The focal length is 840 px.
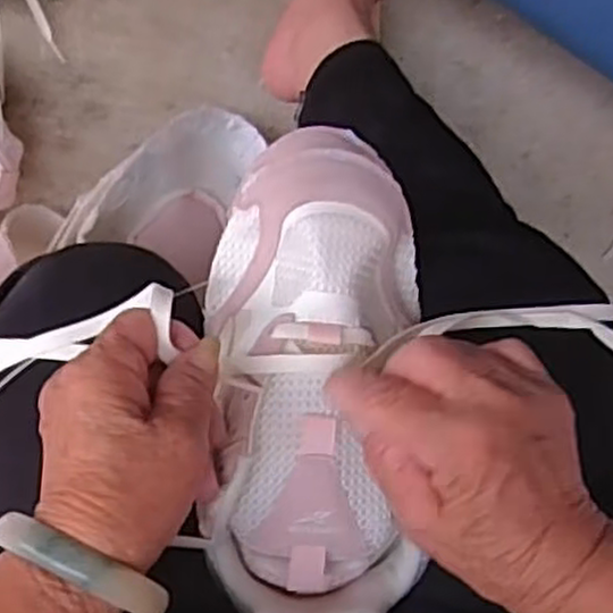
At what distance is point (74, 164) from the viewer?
2.540 ft

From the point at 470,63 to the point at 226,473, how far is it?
0.566 m

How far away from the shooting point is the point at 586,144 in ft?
2.595

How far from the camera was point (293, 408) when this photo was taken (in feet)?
1.187

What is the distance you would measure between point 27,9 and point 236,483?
1.862 feet

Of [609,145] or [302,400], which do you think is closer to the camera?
[302,400]

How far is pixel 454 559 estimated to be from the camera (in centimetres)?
30.2

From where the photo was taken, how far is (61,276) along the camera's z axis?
404 mm

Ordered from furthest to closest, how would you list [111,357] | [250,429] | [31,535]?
[250,429] > [111,357] > [31,535]

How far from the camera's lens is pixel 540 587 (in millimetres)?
295

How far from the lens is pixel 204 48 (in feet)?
2.550

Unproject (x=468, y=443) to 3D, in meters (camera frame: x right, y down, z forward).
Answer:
(0.057, 0.049, 0.292)

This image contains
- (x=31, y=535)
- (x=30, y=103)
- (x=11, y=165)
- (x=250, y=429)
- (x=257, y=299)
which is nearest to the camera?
(x=31, y=535)

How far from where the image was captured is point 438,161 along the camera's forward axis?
54.6 cm

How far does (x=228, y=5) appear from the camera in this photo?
77.8 cm

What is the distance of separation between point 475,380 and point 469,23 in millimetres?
574

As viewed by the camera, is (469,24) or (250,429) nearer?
(250,429)

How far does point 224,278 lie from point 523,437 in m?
0.176

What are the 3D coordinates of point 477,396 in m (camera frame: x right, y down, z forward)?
(0.063, 0.034, 0.308)

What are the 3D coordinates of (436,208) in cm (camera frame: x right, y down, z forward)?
(7.5, -5.5, 49.3)

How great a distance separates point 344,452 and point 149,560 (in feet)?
0.357

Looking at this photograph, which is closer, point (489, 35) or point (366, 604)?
point (366, 604)

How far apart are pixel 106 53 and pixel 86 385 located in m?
0.546
